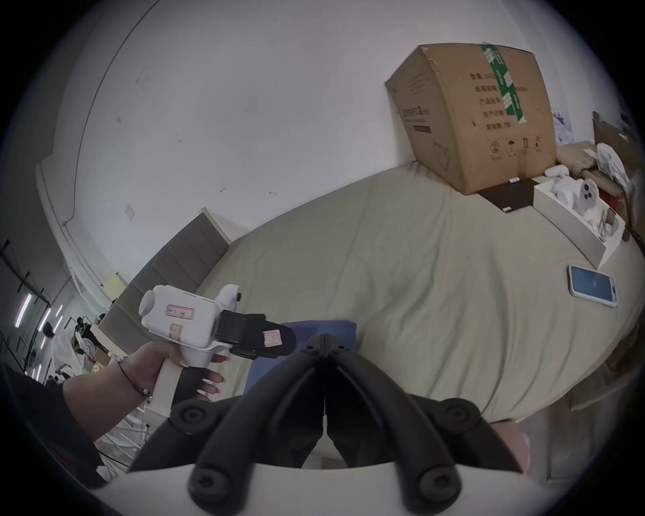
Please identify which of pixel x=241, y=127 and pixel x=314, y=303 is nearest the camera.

pixel x=314, y=303

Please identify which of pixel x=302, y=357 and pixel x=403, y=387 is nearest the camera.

pixel x=302, y=357

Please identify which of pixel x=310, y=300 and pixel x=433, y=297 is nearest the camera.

pixel x=433, y=297

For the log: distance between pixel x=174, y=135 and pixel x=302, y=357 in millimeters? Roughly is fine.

1707

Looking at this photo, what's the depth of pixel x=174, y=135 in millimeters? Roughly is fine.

945

